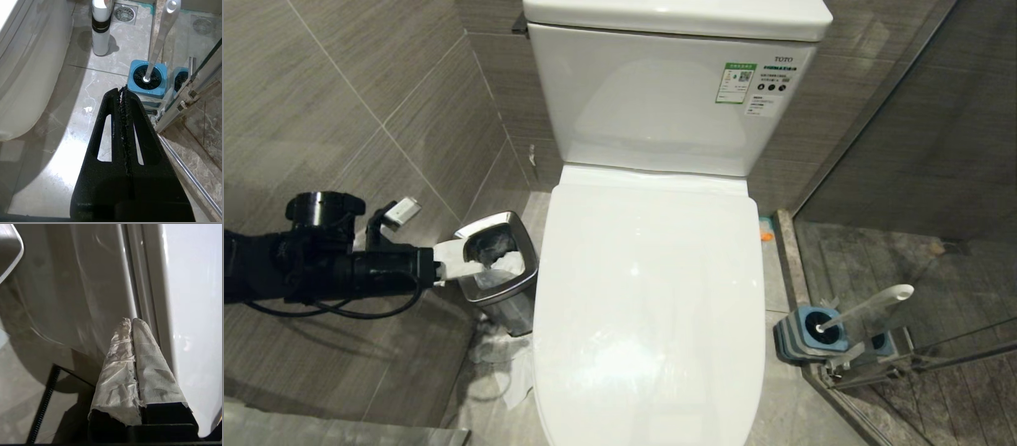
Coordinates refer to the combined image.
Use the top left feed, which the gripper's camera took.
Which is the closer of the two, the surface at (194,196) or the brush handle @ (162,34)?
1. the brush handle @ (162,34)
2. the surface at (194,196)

1. the brush handle @ (162,34)

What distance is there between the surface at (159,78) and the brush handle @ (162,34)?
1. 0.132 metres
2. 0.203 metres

2. 0.203 metres

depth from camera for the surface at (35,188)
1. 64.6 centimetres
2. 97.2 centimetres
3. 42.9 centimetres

1. 64.6 centimetres

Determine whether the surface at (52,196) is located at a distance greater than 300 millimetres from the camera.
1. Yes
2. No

1. Yes

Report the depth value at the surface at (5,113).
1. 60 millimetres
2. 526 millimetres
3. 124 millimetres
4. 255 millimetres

2. 526 millimetres

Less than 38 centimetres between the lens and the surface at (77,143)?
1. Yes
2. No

2. No

